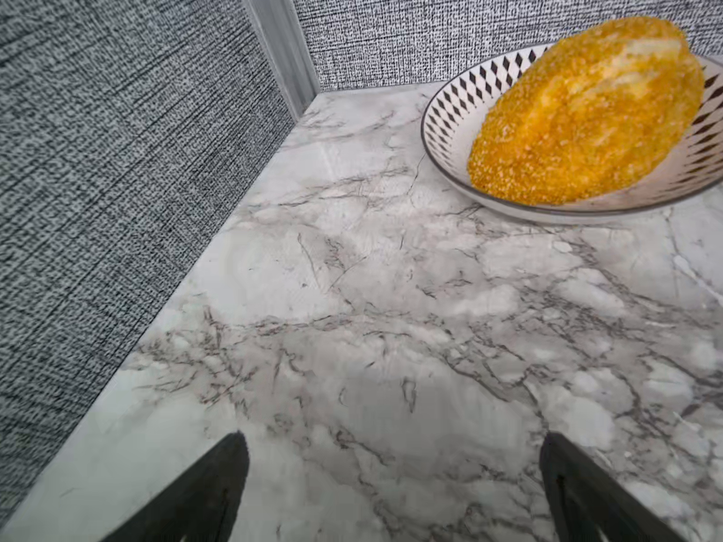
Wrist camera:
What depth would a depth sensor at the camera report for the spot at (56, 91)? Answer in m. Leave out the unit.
0.24
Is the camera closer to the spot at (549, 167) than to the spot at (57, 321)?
yes
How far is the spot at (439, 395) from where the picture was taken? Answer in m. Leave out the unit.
0.15
